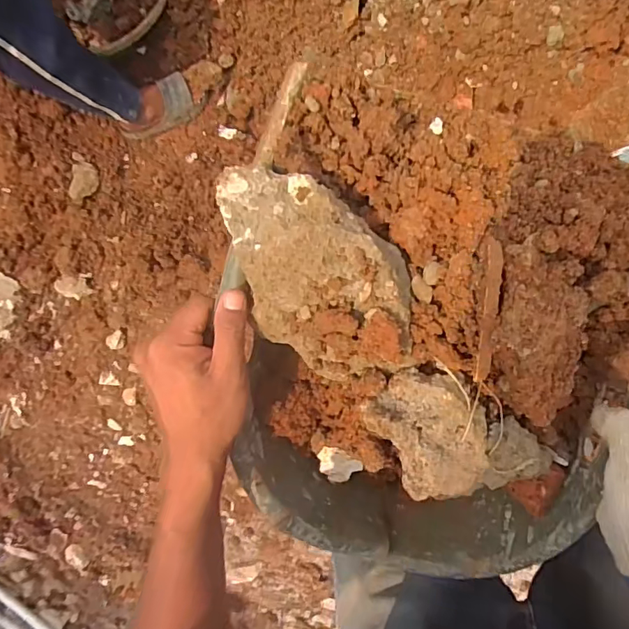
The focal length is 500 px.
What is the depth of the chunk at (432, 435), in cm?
36.5
